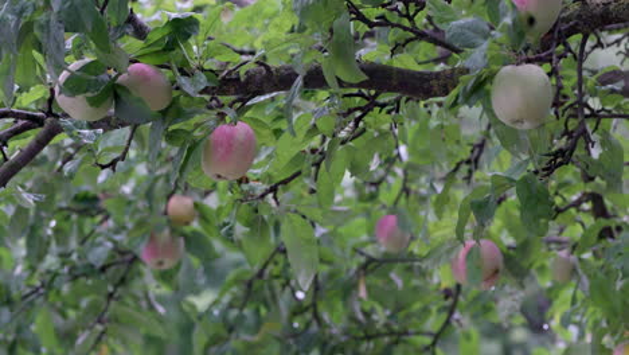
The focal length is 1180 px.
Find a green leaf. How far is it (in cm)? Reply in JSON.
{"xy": [300, 248], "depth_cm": 146.8}
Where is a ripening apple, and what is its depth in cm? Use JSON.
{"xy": [522, 96], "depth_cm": 116.9}
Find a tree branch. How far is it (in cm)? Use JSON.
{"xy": [316, 80], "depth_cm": 130.3}
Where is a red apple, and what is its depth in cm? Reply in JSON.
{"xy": [229, 152], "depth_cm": 124.7}
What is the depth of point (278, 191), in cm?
155.8
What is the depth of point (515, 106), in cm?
117.7
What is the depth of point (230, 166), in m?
1.26
